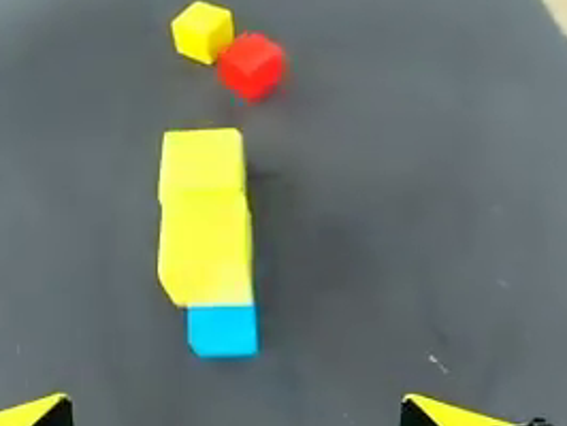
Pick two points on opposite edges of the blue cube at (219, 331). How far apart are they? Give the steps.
True span: about 3.1 cm
Endpoints: (188, 331), (256, 331)
Span in pixels = 256 - 188 = 68 px
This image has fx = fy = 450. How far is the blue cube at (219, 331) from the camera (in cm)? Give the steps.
Distance = focal length * true span / span in pixels = 450 * 3.1 / 68 = 20.5 cm
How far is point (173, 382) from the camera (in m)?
0.218
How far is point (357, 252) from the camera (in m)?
0.242
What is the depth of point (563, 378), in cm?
20.5
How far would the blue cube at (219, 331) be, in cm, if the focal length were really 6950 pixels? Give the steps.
Distance = focal length * true span / span in pixels = 6950 * 3.1 / 68 = 316.8 cm
